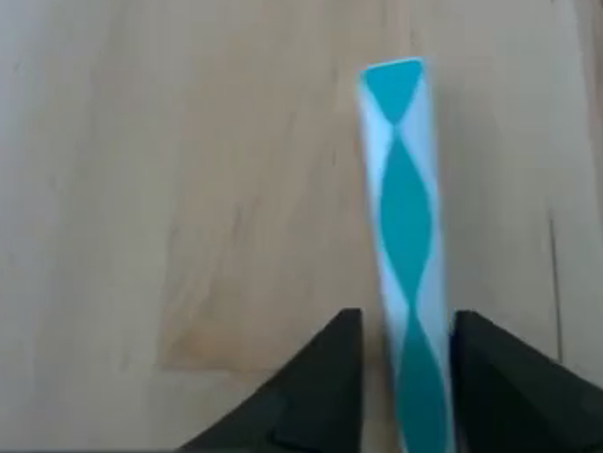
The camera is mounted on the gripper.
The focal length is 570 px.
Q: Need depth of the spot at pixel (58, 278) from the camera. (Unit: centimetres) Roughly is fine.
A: 10 centimetres
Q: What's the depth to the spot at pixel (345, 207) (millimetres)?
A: 103 millimetres
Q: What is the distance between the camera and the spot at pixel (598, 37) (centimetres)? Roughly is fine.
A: 11 centimetres
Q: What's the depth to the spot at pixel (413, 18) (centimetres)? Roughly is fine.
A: 11 centimetres
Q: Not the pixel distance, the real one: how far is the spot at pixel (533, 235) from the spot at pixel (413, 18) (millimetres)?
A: 50 millimetres
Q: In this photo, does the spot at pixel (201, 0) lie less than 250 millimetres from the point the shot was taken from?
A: yes
